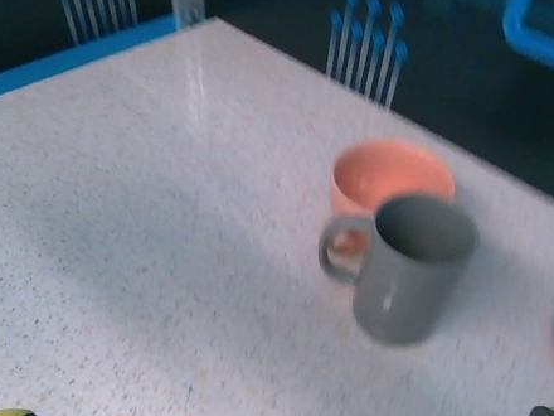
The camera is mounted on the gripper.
Operator: After exchanging the two side halves of this picture, would the left half contain the orange mug at (390,173)?
(A) yes
(B) no
Robot: (A)
Operator: Would the NumPy slice img[:, :img.shape[1] // 2] include the grey mug at (413,270)?
(A) yes
(B) no
Robot: (B)
